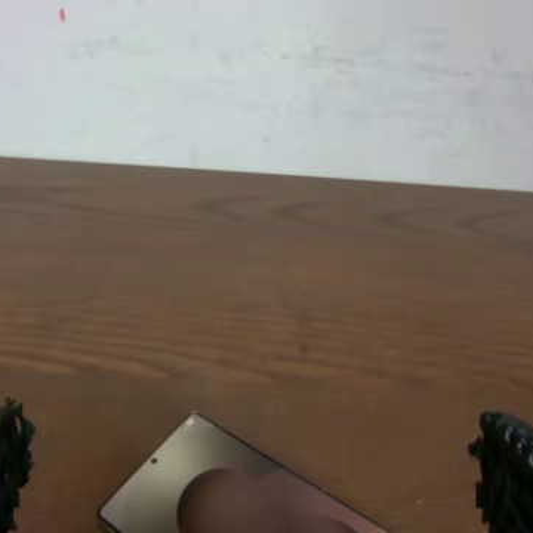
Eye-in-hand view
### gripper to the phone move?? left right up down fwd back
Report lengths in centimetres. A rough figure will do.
Left by 3 cm, down by 14 cm and forward by 10 cm

